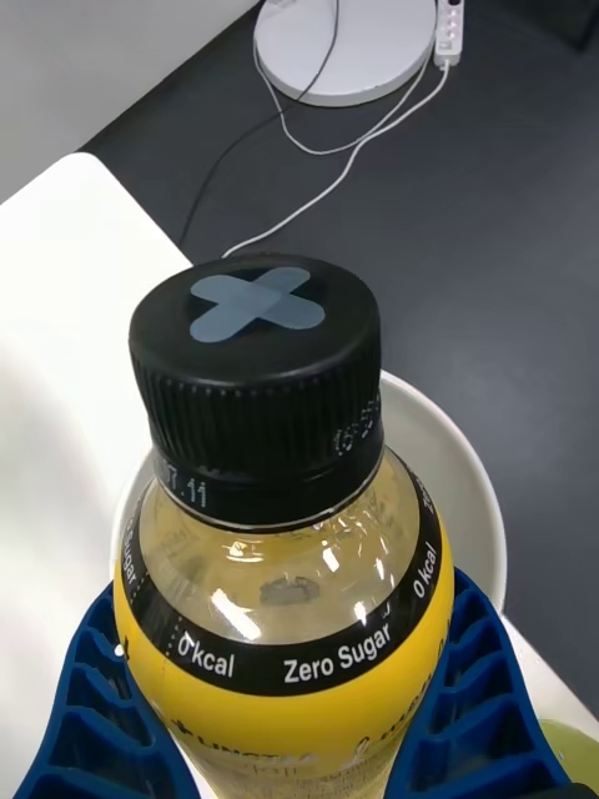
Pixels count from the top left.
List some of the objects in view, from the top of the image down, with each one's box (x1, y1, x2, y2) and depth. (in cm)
white round base: [255, 0, 436, 106]; 153.2 cm
white power strip: [434, 0, 464, 67]; 152.4 cm
white bowl: [110, 371, 507, 612]; 28.7 cm

